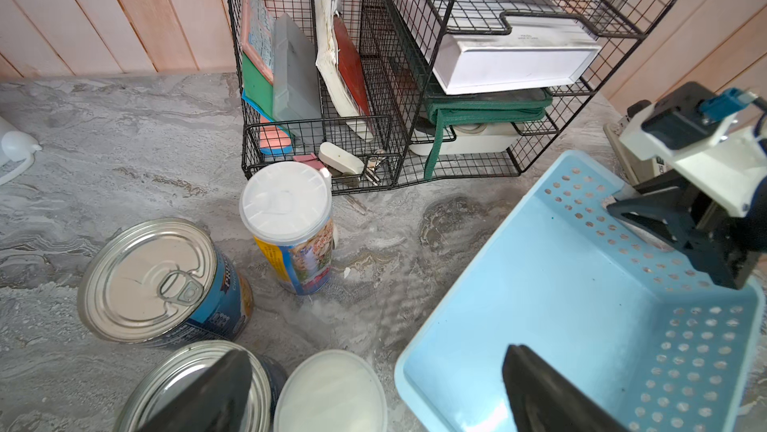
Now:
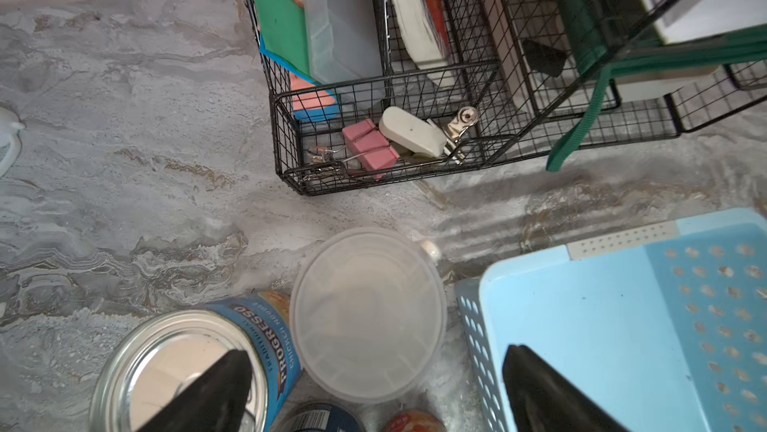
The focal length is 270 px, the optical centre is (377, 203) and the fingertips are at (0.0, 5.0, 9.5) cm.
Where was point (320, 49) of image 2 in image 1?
[280, 102]
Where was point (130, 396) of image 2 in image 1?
[113, 273]
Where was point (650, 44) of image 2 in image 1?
[439, 94]
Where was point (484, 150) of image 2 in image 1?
[392, 176]
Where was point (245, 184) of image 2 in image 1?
[215, 193]
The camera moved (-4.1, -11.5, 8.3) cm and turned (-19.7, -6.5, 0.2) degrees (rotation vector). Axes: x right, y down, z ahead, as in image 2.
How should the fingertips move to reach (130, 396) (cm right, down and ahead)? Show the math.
Match in image 1: (113, 273)
Lens distortion: small
Corrected for the turn = (113, 273) rotated by (19.7, 6.5, -0.2) degrees = (173, 177)
Parallax in y = 177 - 396 = -219 px
Pixels from centre = 177 - 203 = -26 px
Depth = (focal length * move down - pixels from centre * move ahead) / parallax = (270 * (-11.5) - (-26) * 8.3) / (-219) = (-3105 - (-215.8)) / (-219) = -2889.2 / (-219) = 13.2 cm
Right of the camera: about -12.1 cm
Down from the camera: about 8.9 cm
From the fingertips = (right, down, depth) - fingertips = (-12.1, 8.9, 13.2) - (0.0, 5.0, 9.5) = (-12.1, 3.9, 3.7) cm
Between the fingers? no
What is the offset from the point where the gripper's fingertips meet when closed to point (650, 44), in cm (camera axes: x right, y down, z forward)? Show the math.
Match in image 1: (439, 94)
Lens distortion: small
Corrected for the turn = (439, 94) rotated by (19.7, 6.5, -0.2) degrees = (492, -46)
Parallax in x = 492 - 650 = -158 px
Pixels from centre = 492 - 377 = 115 px
Depth = (focal length * move right - pixels from centre * move ahead) / parallax = (270 * (-4.1) - 115 * 8.3) / (-158) = (-1107 - 954.5) / (-158) = -2061.5 / (-158) = 13.0 cm
Right of the camera: about 13.2 cm
Down from the camera: about -7.2 cm
From the fingertips = (right, down, depth) - fingertips = (13.2, -7.2, 13.0) - (0.0, 5.0, 9.5) = (13.2, -12.2, 3.5) cm
Between the fingers? no
